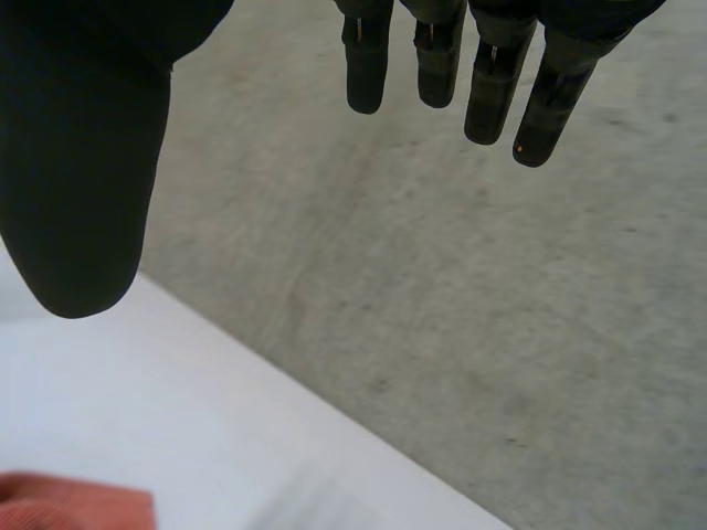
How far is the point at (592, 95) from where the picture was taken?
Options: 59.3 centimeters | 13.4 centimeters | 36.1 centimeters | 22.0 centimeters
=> 59.3 centimeters
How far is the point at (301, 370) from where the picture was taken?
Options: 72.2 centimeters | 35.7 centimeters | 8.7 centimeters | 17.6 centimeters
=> 72.2 centimeters
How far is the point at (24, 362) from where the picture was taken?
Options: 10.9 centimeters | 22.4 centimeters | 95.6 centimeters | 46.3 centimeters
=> 46.3 centimeters
